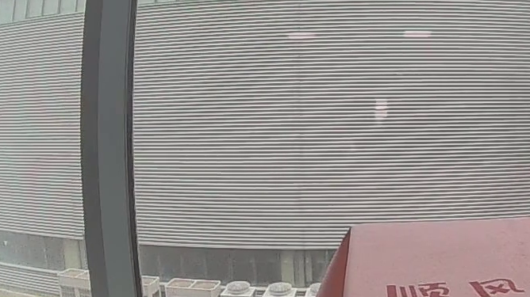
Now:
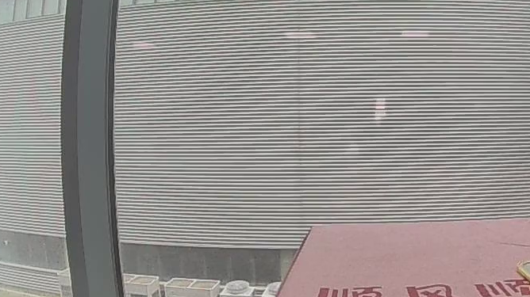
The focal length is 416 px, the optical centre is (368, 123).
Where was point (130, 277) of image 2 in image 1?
[144, 278]
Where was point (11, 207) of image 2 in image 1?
[25, 209]
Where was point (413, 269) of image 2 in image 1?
[471, 265]
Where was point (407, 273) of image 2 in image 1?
[466, 268]
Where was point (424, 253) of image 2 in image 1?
[472, 250]
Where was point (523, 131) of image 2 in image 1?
out of view
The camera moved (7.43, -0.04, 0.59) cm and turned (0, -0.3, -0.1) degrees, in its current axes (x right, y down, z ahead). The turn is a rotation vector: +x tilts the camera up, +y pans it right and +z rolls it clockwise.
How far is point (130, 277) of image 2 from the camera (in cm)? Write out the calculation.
Same point in image 1: (144, 278)
Lens distortion: too large to triangulate
Depth ≈ 119.9 cm
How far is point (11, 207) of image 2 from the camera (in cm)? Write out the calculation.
Same point in image 1: (25, 209)
Lens distortion: too large to triangulate
Depth ≈ 114.3 cm
